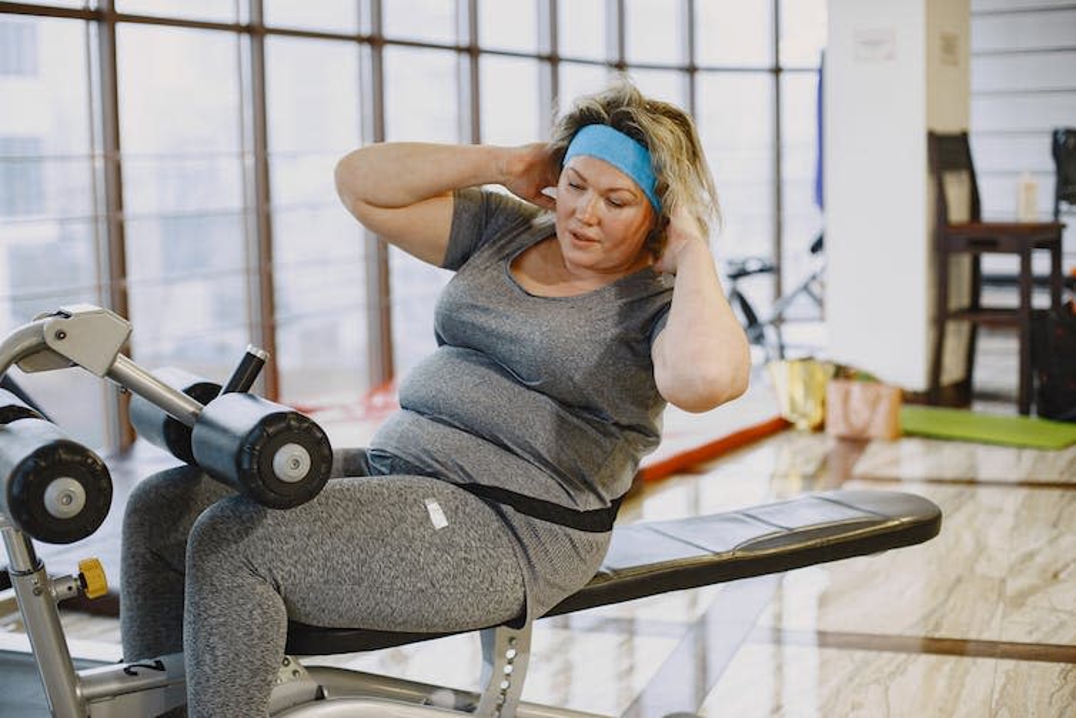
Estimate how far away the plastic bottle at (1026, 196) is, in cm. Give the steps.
Endpoints: (1027, 172), (1027, 221)
Real size ≈ 19.5 cm
Size in pixels = 221 − 172 = 49 px
Focal length ≈ 1440 px
Distance from the camera = focal length × real size / size in pixels = 1440 × 19.5 / 49 = 573.1 cm
